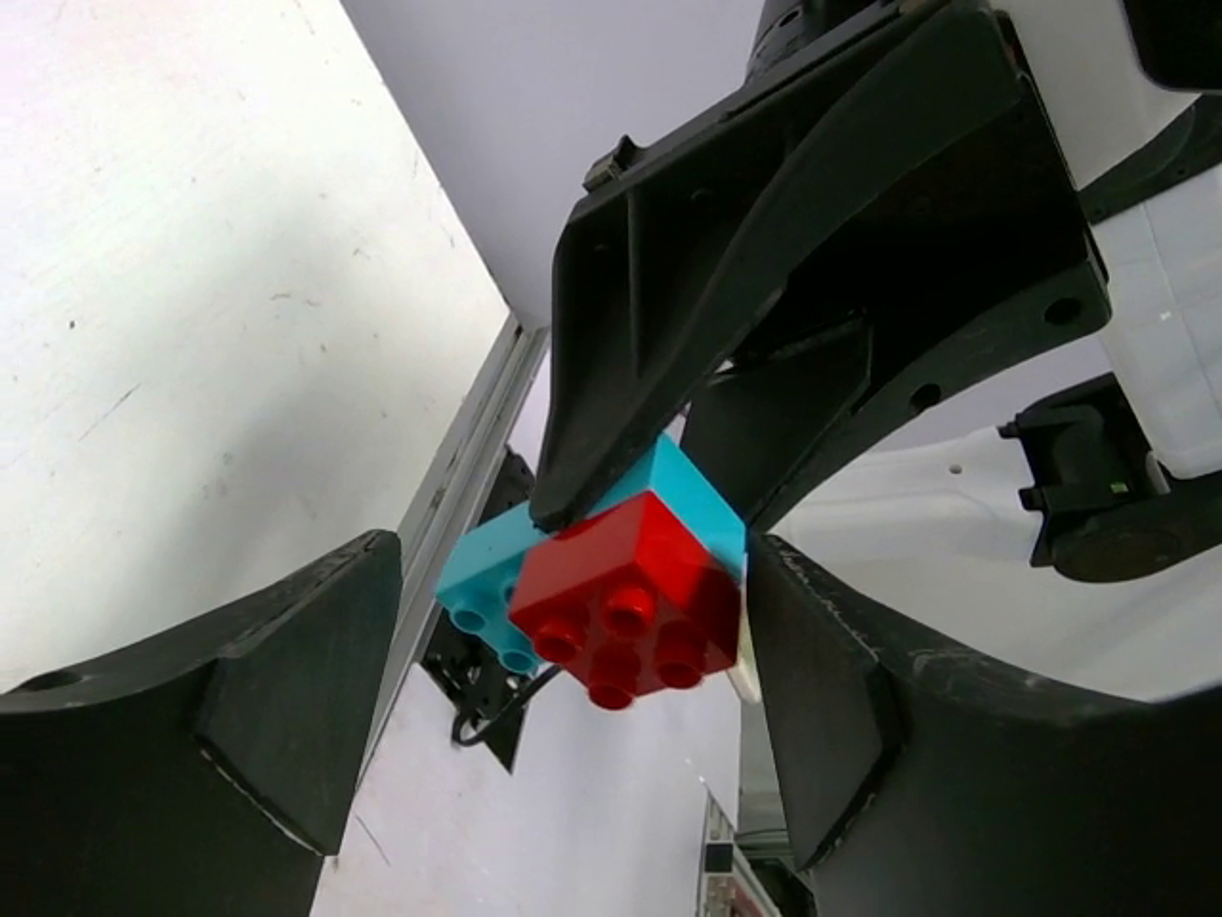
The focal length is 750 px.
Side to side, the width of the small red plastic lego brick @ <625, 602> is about 4 cm.
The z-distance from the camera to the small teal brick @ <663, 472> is 15 cm.
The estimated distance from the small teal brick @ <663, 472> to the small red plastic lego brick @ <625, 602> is 3 cm.
